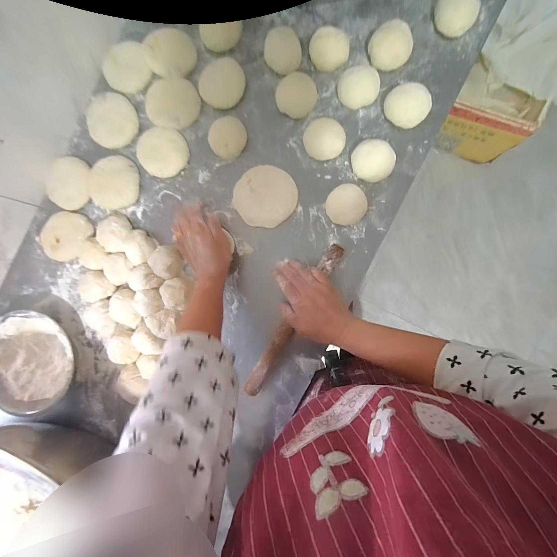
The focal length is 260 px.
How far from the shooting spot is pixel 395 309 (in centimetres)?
123.6

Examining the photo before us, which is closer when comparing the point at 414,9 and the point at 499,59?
the point at 414,9

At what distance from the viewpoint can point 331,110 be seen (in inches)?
17.88

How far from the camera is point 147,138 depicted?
0.470m

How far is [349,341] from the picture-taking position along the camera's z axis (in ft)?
1.250

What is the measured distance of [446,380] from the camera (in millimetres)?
295

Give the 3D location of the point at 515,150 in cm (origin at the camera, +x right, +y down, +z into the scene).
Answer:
(107.7, -57.9, 118.8)

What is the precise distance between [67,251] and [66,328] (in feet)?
0.471

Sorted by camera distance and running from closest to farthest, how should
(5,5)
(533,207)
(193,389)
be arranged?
(193,389) < (5,5) < (533,207)

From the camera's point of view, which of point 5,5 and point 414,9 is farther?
point 414,9

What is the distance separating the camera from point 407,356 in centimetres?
34.0

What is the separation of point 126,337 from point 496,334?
4.701 ft

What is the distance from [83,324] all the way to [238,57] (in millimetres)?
561

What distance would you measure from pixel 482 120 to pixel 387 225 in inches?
36.09

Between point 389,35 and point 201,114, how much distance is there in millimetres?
336

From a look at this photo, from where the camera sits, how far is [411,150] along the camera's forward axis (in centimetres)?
44.6

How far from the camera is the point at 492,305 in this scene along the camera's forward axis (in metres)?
1.184

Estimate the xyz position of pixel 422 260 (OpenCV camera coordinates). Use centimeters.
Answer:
(65.5, -8.4, 119.5)

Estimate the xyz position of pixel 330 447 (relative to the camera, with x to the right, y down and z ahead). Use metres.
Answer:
(0.041, 0.131, 0.204)

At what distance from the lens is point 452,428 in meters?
0.183

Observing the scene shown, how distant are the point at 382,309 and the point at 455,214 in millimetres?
544

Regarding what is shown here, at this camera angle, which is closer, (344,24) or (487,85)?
(344,24)

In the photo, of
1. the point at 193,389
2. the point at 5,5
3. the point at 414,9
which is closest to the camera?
the point at 193,389
